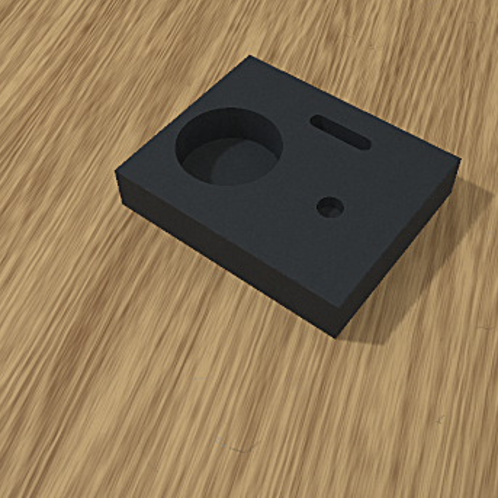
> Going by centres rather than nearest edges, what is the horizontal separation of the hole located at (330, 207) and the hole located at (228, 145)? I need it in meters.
approximately 0.05 metres
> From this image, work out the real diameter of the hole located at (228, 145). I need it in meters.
approximately 0.04 metres
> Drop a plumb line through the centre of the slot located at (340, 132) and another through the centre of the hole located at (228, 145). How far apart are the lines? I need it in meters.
approximately 0.04 metres
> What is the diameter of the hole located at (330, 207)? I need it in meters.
approximately 0.01 metres
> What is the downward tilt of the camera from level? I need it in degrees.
approximately 54°
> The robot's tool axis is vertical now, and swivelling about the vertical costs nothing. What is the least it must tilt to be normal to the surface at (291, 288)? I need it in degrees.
approximately 89°
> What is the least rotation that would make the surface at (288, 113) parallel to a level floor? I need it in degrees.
approximately 0°
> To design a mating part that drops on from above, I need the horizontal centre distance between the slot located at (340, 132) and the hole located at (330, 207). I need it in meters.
approximately 0.04 metres
